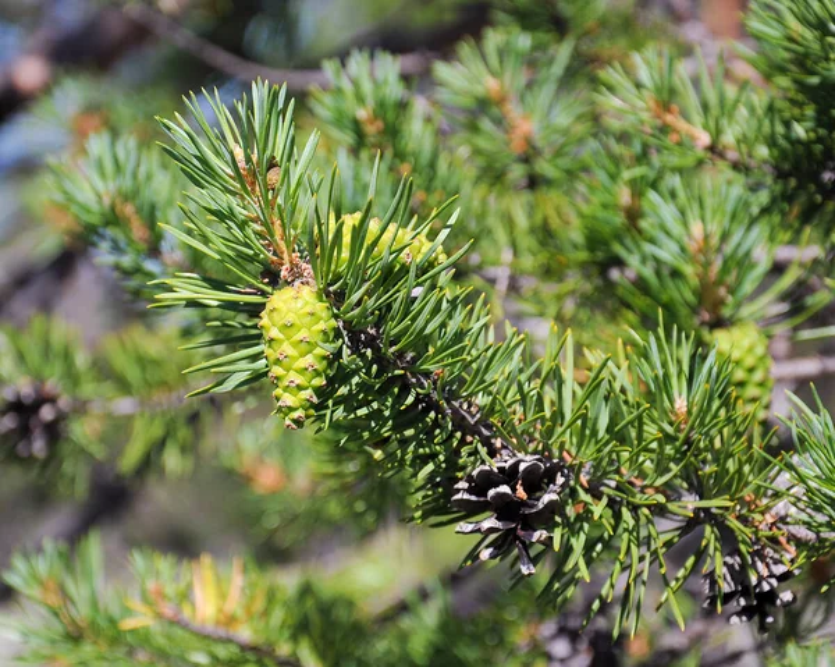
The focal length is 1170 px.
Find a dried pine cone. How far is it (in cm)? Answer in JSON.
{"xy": [512, 503], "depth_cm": 35.7}
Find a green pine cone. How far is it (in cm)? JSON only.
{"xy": [298, 348], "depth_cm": 33.1}
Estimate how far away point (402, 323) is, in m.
0.339
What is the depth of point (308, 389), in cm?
33.4
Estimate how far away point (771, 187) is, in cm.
45.4
